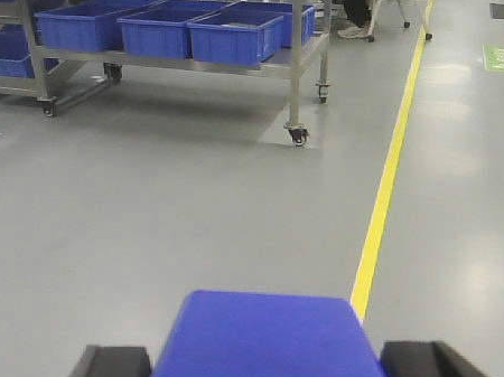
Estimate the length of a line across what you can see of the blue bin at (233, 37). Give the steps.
Real size ≈ 42.8 cm
Edge pixels: (191, 35), (282, 40)
Apparent size = √((282 − 191)² + (40 − 35)²) = 91 px
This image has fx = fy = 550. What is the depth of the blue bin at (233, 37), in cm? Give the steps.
Distance = focal length × real size ÷ apparent size = 550 × 42.8 ÷ 91 = 258.7 cm
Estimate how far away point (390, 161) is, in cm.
255.6
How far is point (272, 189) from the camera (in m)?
2.333
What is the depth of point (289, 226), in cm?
208.6
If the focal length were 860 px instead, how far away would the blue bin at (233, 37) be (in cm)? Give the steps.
Distance = focal length × real size ÷ apparent size = 860 × 42.8 ÷ 91 = 404.5 cm
